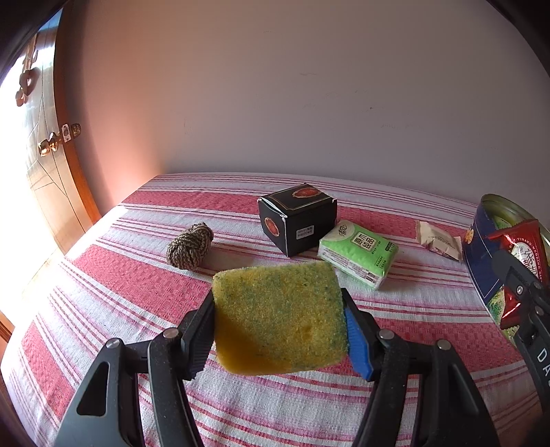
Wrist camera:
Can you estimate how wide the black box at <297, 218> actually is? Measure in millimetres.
83 millimetres
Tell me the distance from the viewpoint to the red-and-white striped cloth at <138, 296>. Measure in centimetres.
17.6 centimetres
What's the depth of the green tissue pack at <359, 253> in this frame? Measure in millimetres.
173 millimetres
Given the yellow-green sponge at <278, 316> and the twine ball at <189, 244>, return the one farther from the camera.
The twine ball
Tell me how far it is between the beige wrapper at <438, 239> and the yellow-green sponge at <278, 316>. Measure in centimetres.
21.3 centimetres
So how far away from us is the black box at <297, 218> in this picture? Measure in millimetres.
189 millimetres
